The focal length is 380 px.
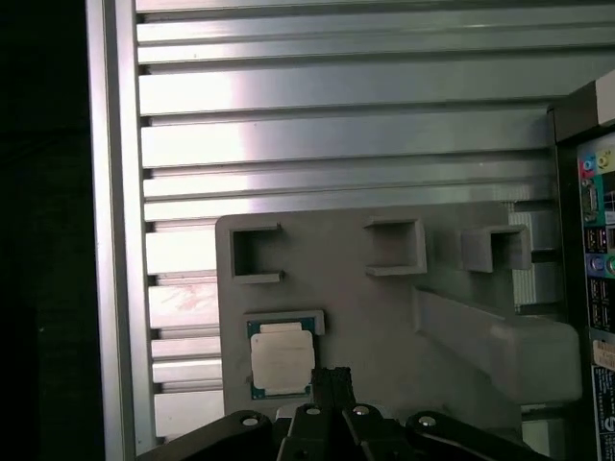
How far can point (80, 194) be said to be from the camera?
3.613 ft

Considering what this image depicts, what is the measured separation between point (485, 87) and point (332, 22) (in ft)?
0.420

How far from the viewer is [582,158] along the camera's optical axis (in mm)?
268

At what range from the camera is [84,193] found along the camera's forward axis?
1101mm

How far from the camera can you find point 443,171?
28.9cm

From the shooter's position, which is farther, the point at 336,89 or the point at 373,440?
the point at 336,89

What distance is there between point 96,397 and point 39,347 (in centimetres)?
22.0

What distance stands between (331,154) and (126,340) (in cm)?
20.6

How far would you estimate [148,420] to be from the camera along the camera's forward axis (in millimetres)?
279

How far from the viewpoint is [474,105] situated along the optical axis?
29.1cm

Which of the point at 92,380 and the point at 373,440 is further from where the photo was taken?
the point at 92,380

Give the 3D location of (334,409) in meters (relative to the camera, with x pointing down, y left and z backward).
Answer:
(0.058, -0.010, -0.127)

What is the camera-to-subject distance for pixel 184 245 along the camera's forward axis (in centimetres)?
28.3

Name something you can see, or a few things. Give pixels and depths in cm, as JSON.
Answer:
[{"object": "cpu", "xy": [281, 358], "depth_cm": 26.0}]

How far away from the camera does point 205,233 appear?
0.284 metres

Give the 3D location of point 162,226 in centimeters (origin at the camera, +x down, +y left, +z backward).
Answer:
(-0.7, 10.8, -28.5)

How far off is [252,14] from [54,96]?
1.093 m
